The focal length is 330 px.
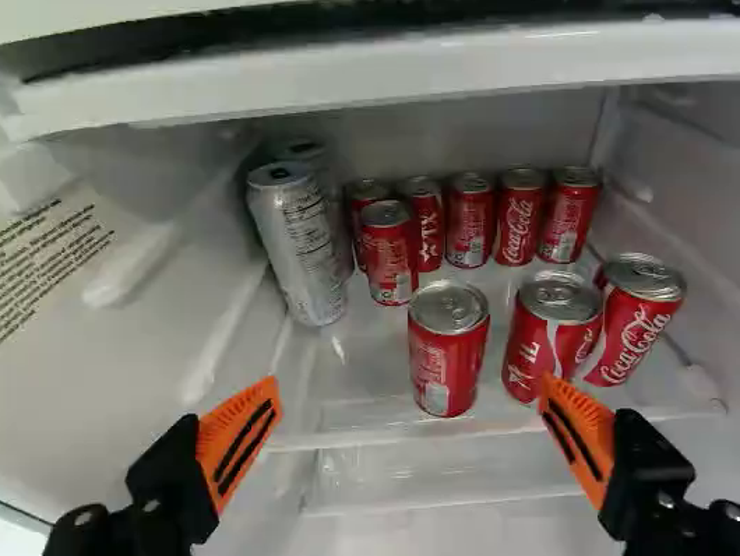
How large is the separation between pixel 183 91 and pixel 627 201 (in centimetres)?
40.0

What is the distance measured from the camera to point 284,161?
1.079 ft

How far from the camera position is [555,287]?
0.222 metres

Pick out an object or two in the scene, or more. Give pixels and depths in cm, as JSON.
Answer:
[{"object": "red can", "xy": [448, 348], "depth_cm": 20.8}]

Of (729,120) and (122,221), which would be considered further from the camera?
(729,120)

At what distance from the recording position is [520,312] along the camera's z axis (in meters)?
0.223

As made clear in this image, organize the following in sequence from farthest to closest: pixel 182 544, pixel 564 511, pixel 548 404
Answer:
pixel 564 511 → pixel 548 404 → pixel 182 544

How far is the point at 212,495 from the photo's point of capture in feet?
0.401

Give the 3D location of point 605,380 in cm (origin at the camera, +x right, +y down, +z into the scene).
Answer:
(19.7, 8.6, 25.2)

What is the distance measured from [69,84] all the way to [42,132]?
0.025m

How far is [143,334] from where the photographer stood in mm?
194

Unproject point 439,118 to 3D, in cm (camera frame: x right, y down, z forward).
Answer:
(7.6, -17.2, 37.2)

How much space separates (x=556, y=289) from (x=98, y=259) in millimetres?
262

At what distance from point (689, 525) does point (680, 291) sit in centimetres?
16.9

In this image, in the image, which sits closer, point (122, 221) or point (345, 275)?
point (122, 221)

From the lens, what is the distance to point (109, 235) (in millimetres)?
182

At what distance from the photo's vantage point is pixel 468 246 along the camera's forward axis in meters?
0.393

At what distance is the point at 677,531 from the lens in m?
0.079
